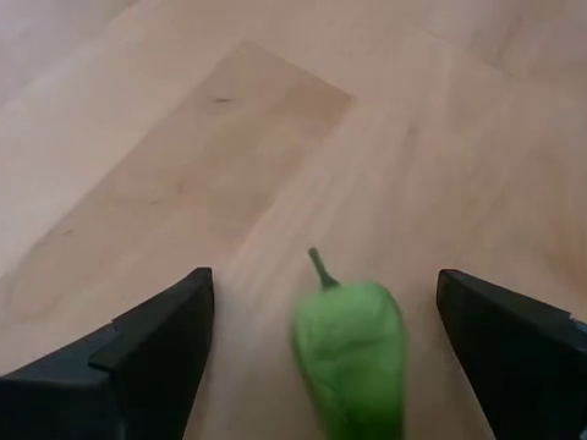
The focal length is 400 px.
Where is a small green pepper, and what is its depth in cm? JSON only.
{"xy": [349, 348], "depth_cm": 9.9}
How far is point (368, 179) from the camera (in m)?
0.119
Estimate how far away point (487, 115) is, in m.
0.131
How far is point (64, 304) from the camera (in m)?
0.099
